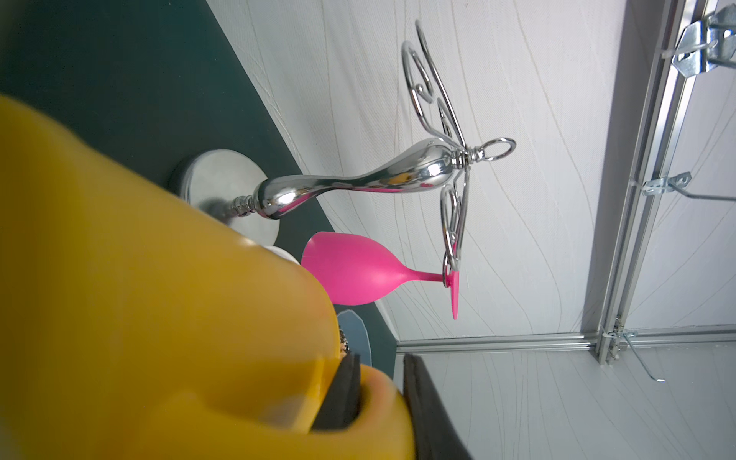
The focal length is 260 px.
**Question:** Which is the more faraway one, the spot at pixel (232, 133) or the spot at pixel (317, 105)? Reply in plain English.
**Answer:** the spot at pixel (317, 105)

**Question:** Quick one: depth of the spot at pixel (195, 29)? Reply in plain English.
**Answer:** The camera is 0.347 metres from the spot at pixel (195, 29).

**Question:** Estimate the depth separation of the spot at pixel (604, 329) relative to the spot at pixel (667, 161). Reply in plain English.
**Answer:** 0.247 metres, approximately.

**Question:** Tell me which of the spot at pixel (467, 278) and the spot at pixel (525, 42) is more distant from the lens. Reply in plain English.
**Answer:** I'd go with the spot at pixel (467, 278).

